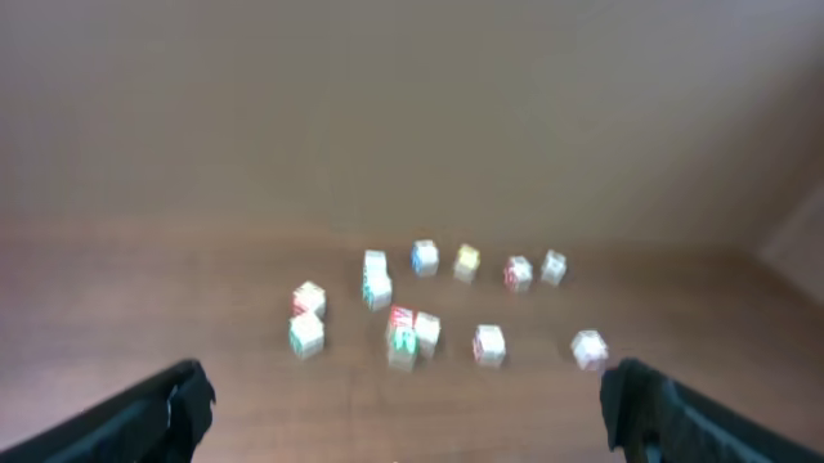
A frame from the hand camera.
1. Is the whitish block @ column 304, row 323 on the left or right of the gripper as seen in the photo?
Left
2. remaining gripper advance to the whitish block @ column 304, row 323?
32.1 centimetres
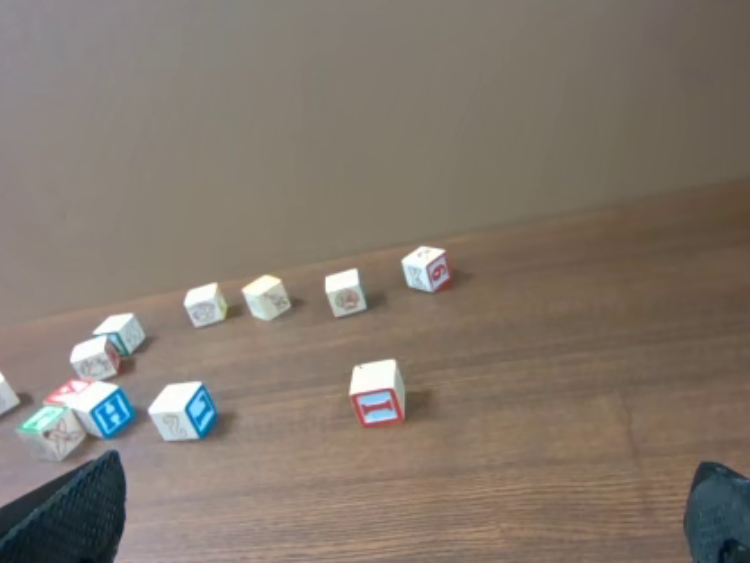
3. Is the whitish cube @ column 49, row 430 on the left or right of the gripper as seen in the photo?
Left
4. remaining gripper advance to the whitish cube @ column 49, row 430?
27.0 centimetres
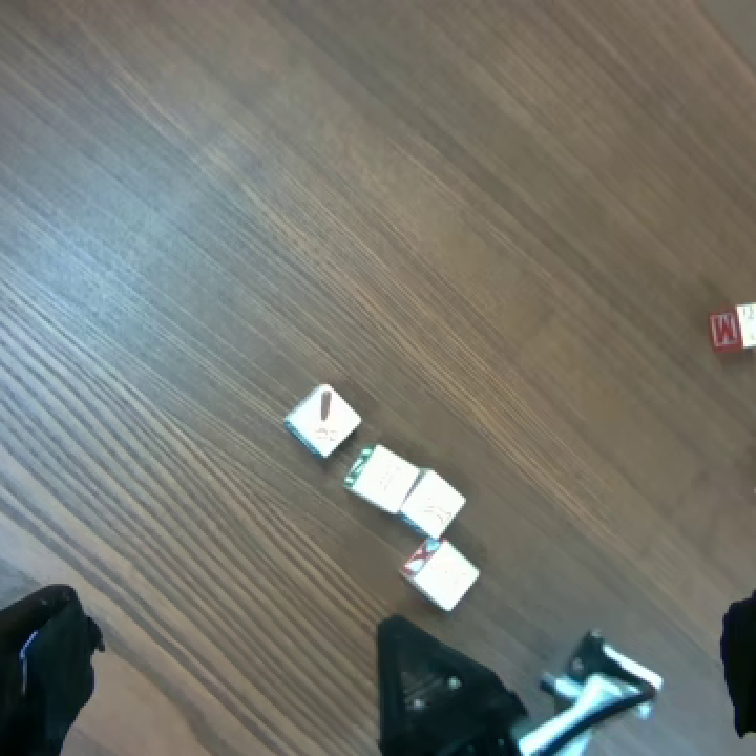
5. Is the whitish block @ column 442, row 574 on the left or right of the gripper as seen in the photo?
Right
6. remaining gripper advance to the whitish block @ column 442, row 574?
23.6 centimetres
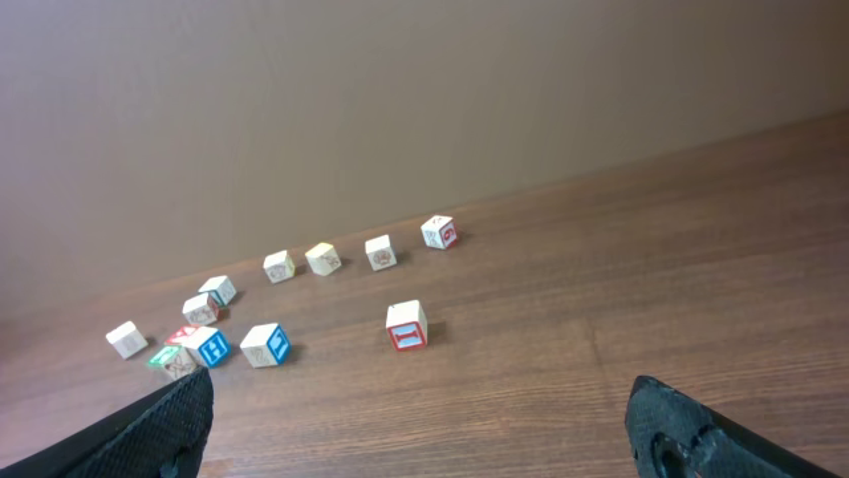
7. Is the whitish block @ column 267, row 345 on the left or right of the gripper as seen in the photo?
Left
8. remaining gripper advance to the whitish block @ column 267, row 345?
25.7 centimetres
